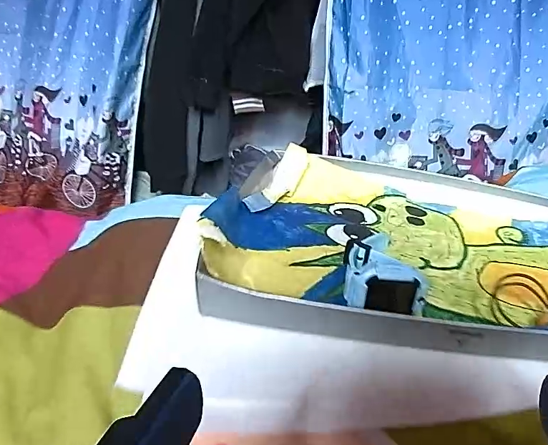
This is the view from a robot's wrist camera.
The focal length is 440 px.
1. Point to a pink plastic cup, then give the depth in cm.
no pink plastic cup in view
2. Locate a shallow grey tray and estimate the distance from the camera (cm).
(415,330), 27 cm
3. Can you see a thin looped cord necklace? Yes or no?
no
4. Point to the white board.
(250,377)
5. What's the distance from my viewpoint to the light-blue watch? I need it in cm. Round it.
28
